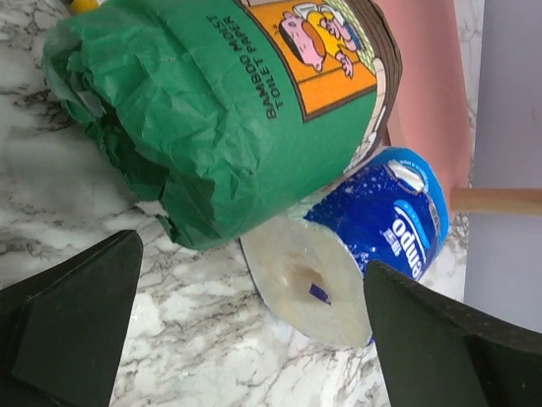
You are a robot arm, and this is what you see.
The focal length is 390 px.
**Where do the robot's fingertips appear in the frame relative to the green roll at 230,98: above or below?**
In the frame, the robot's fingertips are below the green roll at 230,98.

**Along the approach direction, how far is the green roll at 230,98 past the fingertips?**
That'd be 3.1 cm.

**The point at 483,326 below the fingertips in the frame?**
Yes.

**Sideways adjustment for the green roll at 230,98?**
Estimate: 0.5 cm to the left.

